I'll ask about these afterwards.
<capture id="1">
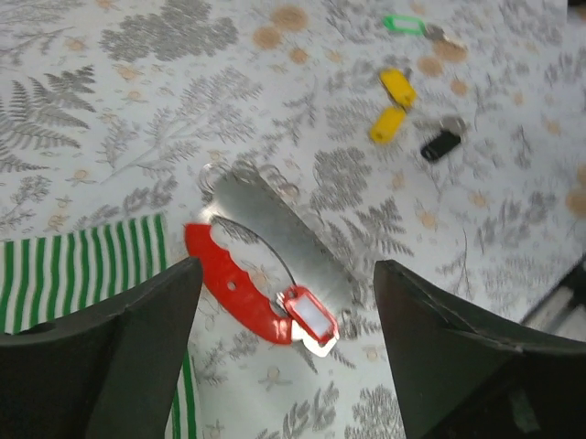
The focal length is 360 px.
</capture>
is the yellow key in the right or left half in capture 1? Right
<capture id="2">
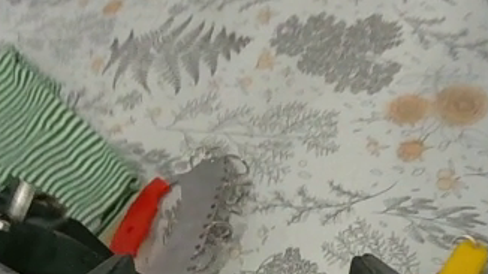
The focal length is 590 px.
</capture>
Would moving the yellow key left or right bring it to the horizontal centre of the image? Left
